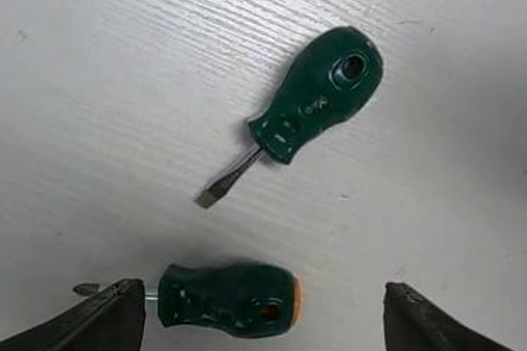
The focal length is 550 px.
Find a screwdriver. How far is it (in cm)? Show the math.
Pixel: (330, 80)
Edge pixels: (204, 207), (371, 40)
Size in the image = √((371 - 204)² + (207 - 40)²) = 236 px
Physical size ≈ 10.0 cm
Depth = focal length × physical size / size in the image = 550 × 10.0 / 236 = 23.3 cm
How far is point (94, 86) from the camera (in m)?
0.228
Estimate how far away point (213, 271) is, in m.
0.239
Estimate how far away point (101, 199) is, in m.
0.239
